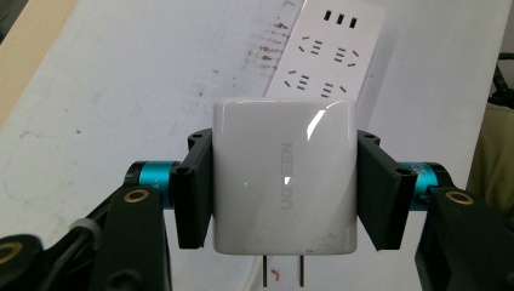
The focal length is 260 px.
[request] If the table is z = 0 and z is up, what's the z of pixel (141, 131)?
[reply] Roughly 0.000m.
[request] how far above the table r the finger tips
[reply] Roughly 0.164m.
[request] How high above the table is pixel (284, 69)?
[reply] Roughly 0.029m.
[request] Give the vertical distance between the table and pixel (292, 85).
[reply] Roughly 0.029m.
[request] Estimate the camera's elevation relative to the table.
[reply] Roughly 0.277m.
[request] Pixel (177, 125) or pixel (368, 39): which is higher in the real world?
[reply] Pixel (368, 39).
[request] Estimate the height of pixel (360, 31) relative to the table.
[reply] Roughly 0.029m.
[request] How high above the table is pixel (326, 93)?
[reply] Roughly 0.029m.
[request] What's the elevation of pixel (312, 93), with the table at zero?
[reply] Roughly 0.029m.
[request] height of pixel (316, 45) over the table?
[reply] Roughly 0.029m.
